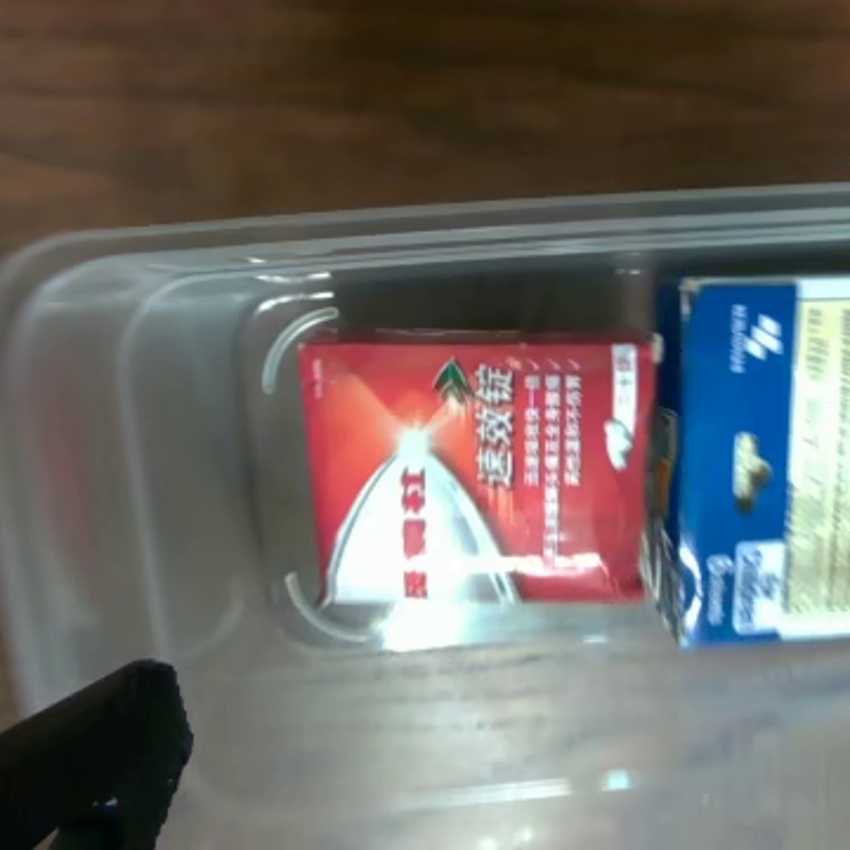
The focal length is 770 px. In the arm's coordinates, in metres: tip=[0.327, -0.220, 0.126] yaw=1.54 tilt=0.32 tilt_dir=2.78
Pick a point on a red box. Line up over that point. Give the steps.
Red box: pixel (475, 437)
Spot straight below the gripper: (486, 501)
Gap right in the image ≈ -0.002 m
Gap up in the image ≈ 0.016 m
Image right, in the arm's axes = (cos(yaw), sin(yaw)) = (cos(1.54), sin(1.54)) = (0.031, 1.000)
Image up, in the arm's axes = (-sin(yaw), cos(yaw)) = (-1.000, 0.031)
Move = gap right * image right + gap up * image up = -0.002 * (0.031, 1.000) + 0.016 * (-1.000, 0.031) = (-0.016, -0.002) m
New position = tip + move = (0.327, -0.220) + (-0.016, -0.002) = (0.311, -0.222) m
Length of the move = sqrt((-0.016)^2 + (-0.002)^2) = 0.016 m
Lined up already (within 0.02 m)? 0.016 < 0.02, so yes
